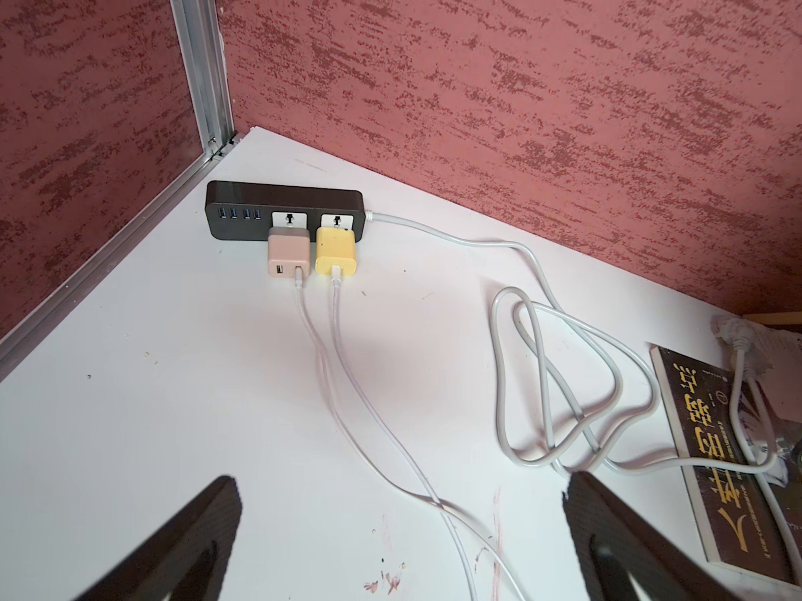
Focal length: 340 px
Wrist-cam up/down from the gripper's centerline toward the black power strip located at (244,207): Up
fingertip plane to the black power strip: 28 centimeters
the yellow adapter offset from gripper (L/R): Left by 7 centimeters
